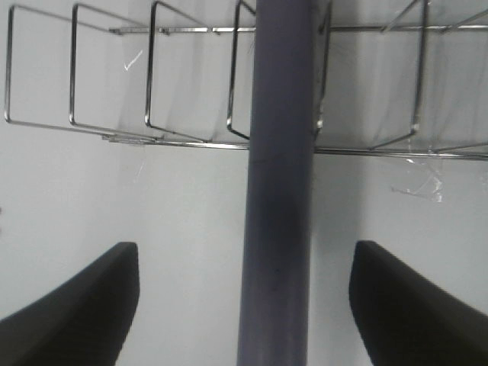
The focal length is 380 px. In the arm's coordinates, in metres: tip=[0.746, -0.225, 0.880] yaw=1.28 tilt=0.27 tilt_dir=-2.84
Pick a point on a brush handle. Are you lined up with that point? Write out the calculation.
Brush handle: pixel (280, 191)
Where the gripper would land: (258, 228)
Offset right in the picture: about 0.010 m
Offset up in the picture: about 0.016 m
Picture right, in the arm's axes = (cos(yaw), sin(yaw)) = (cos(1.28), sin(1.28)) = (0.287, 0.958)
Picture up, in the arm's axes = (-sin(yaw), cos(yaw)) = (-0.958, 0.287)
Move = offset right * picture right + offset up * picture up = 0.010 * (0.287, 0.958) + 0.016 * (-0.958, 0.287) = (-0.012, 0.014) m
New position = tip + move = (0.746, -0.225) + (-0.012, 0.014) = (0.734, -0.211) m
Length of the move = sqrt((-0.012)^2 + 0.014^2) = 0.018 m
Lined up (within 0.02 m)? 0.018 < 0.02, so yes
